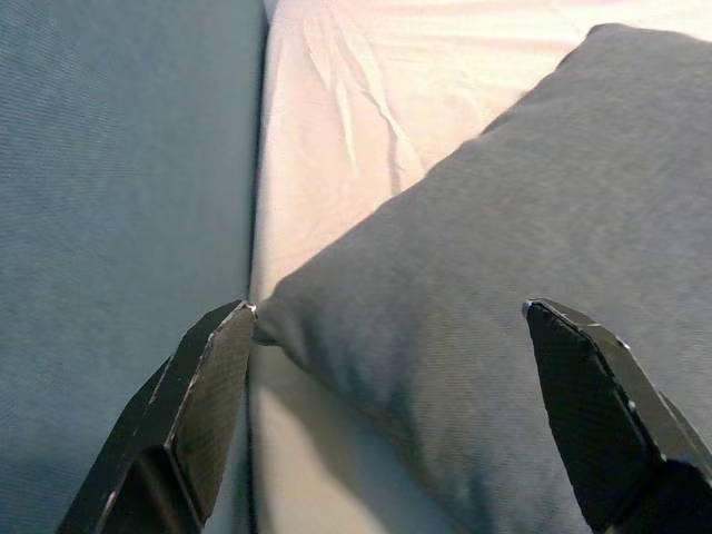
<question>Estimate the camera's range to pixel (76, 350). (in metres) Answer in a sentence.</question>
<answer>The distance between the camera and pixel (76, 350) comes out to 0.165 m.</answer>
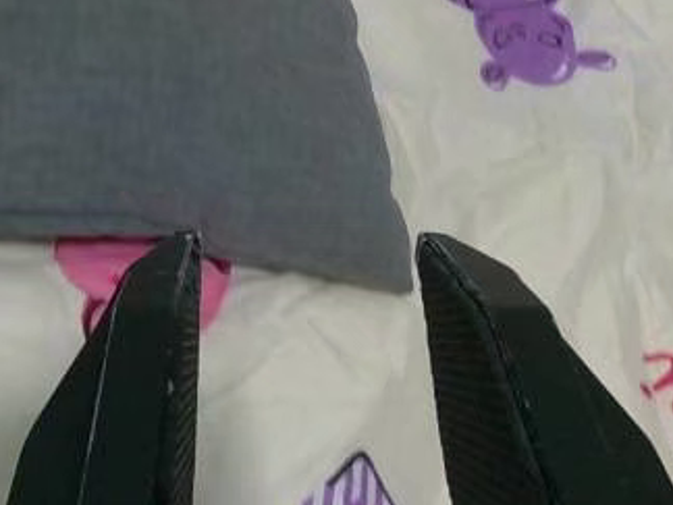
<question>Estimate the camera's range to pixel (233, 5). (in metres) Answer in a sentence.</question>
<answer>The distance between the camera and pixel (233, 5) comes out to 0.308 m.</answer>
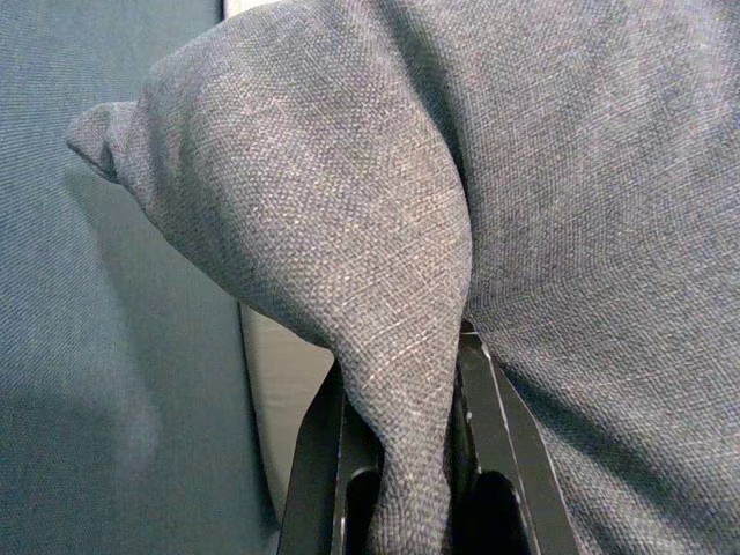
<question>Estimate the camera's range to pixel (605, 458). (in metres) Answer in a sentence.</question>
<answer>The distance between the camera and pixel (605, 458) comes out to 0.083 m.</answer>
